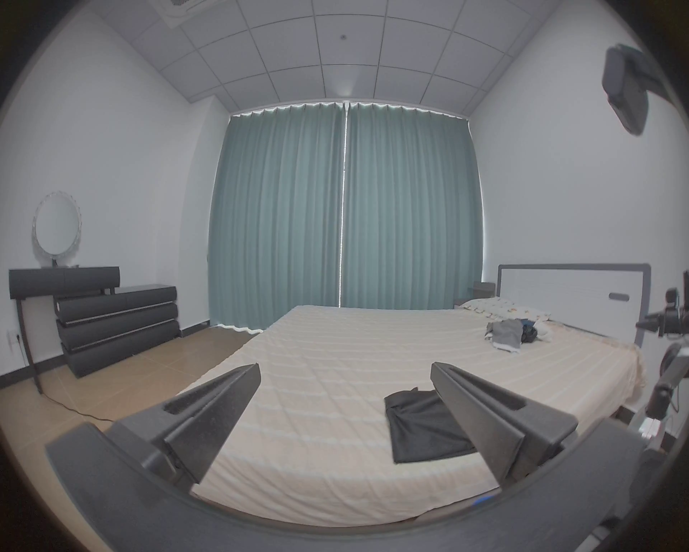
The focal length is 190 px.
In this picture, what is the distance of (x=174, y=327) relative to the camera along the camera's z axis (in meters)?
1.445

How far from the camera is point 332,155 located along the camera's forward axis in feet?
6.246

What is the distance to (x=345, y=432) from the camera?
33.2 cm

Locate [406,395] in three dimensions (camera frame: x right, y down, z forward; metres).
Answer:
(0.163, 0.309, 0.421)

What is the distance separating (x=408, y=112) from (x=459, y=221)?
157.0cm

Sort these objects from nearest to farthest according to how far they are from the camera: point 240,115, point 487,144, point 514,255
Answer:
point 514,255 < point 487,144 < point 240,115

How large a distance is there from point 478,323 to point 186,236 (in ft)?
9.174

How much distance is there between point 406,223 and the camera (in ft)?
6.349

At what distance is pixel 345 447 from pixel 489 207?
2495mm

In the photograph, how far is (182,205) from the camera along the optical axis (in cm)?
148.7

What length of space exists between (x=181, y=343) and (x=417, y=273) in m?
2.545

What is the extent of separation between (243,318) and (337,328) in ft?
4.929

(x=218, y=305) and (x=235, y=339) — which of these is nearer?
(x=235, y=339)

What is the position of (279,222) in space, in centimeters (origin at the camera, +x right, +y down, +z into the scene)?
(-71.2, -59.1, 195.9)

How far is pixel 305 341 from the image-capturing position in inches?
33.42

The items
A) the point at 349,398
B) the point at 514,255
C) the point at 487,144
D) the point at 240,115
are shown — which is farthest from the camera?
the point at 240,115

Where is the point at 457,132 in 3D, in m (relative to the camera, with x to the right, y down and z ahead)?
(1.491, -1.895, 1.833)

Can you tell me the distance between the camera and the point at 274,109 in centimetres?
187.3

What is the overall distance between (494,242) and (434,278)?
81.3 cm

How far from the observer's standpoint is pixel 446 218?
192.1 cm

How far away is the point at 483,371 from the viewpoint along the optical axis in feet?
1.770

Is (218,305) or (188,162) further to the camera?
(218,305)

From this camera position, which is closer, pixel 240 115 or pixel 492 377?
pixel 492 377
